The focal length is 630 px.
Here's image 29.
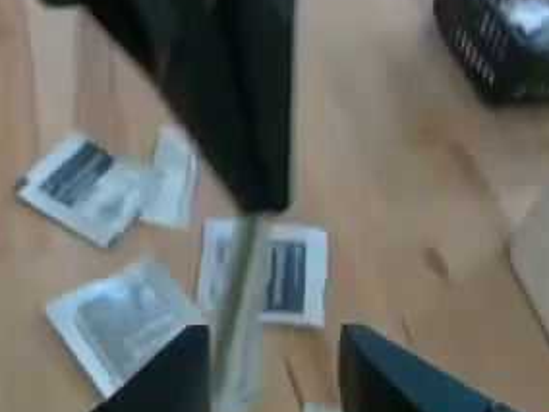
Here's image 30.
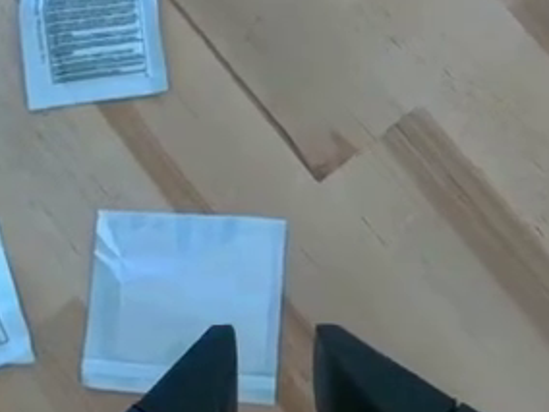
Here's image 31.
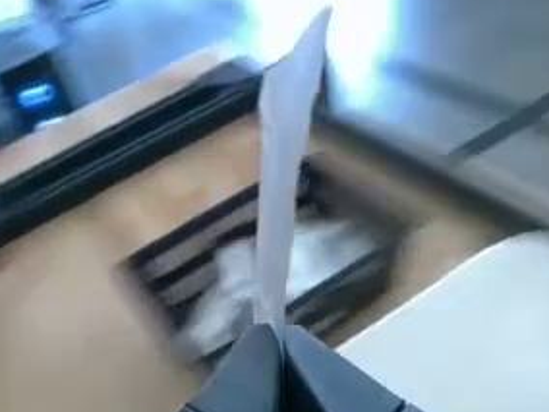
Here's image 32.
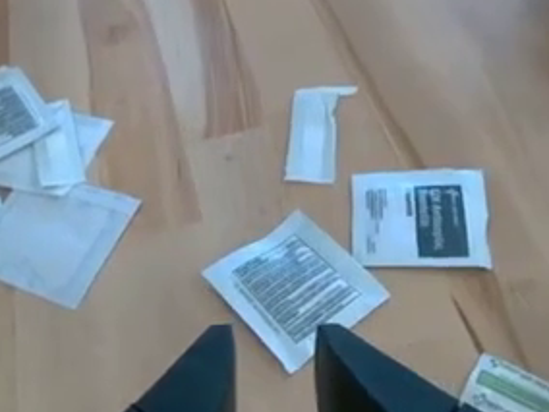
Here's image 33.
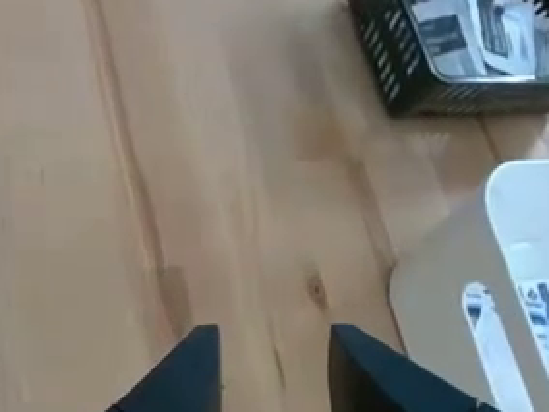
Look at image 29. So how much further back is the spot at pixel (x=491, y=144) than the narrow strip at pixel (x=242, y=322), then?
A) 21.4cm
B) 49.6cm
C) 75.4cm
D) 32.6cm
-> A
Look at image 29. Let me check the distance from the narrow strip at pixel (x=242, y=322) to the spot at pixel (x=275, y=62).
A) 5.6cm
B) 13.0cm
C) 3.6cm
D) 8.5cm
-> A
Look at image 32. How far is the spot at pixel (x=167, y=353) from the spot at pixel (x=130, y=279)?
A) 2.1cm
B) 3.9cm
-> B
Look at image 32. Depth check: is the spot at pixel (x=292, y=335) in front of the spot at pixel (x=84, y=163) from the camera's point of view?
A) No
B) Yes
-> B
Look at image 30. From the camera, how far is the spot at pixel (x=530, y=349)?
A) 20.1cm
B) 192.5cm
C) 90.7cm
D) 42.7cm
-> A
